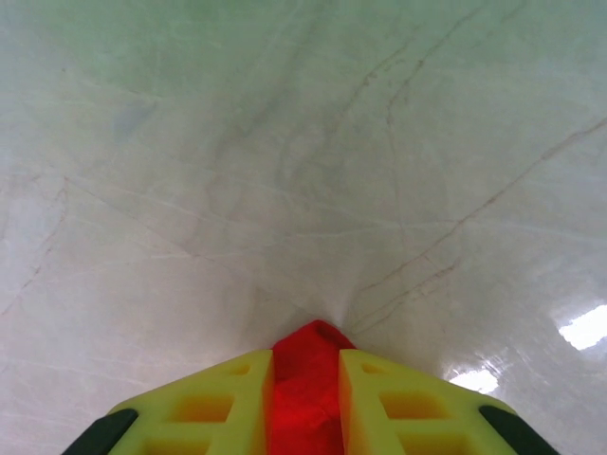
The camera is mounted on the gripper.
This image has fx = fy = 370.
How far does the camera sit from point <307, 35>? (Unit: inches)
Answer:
3
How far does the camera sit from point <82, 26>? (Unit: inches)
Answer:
3
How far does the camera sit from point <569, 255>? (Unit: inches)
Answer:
3
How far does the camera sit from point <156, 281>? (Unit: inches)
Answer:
4
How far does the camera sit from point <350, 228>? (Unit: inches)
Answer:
3
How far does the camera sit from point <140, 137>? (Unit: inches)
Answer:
4
